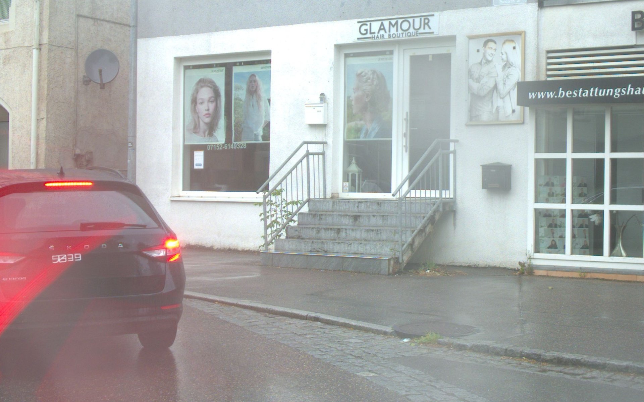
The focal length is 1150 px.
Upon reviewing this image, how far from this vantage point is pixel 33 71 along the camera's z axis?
22209mm

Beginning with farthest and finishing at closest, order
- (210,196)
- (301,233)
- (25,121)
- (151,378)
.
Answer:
(25,121) > (210,196) > (301,233) > (151,378)

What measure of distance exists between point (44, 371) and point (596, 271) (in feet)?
28.6

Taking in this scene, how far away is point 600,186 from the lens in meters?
15.7

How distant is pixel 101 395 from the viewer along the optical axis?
813 cm

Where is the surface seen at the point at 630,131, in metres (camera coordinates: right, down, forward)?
(4.16, -0.87, 15.37)

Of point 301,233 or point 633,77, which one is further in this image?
point 301,233

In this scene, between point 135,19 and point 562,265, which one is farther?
point 135,19

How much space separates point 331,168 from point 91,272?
32.2 feet

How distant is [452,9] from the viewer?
16.6m

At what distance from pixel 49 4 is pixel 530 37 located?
10.1 m

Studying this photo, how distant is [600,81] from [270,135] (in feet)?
18.8

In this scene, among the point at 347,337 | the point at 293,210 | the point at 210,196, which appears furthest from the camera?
the point at 210,196

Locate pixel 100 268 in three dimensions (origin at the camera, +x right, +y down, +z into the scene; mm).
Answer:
(-1566, 506, 8188)

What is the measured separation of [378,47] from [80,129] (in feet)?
24.3

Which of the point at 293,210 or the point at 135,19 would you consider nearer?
the point at 293,210

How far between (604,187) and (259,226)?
5466 mm

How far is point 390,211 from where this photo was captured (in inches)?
646

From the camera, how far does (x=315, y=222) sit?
1684cm

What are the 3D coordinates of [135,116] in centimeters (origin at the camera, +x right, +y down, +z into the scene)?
(-381, -165, 2369)

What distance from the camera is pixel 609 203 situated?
17.4m

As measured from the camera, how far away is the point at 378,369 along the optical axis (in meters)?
8.85

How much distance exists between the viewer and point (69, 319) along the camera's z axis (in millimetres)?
8106
